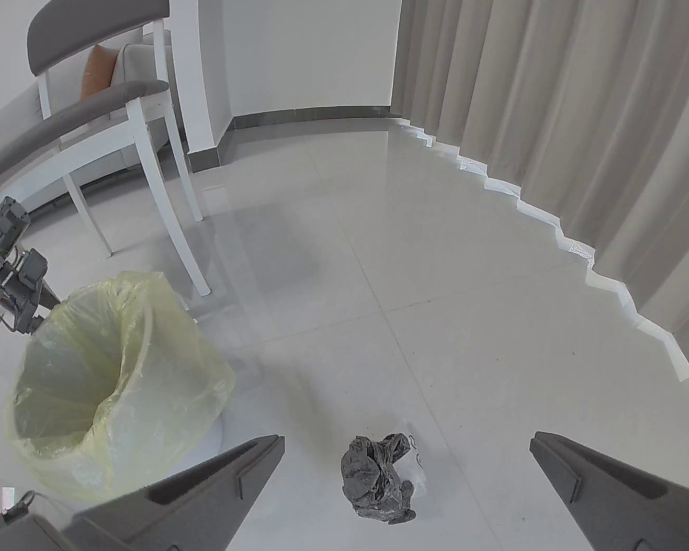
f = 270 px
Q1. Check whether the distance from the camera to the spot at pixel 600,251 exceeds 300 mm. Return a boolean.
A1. true

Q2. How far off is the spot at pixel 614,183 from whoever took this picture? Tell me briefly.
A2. I'd say 538 mm.

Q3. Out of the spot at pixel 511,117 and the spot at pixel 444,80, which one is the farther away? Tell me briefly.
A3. The spot at pixel 444,80 lies farther out.

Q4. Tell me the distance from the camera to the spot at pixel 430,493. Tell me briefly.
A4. About 293 mm.

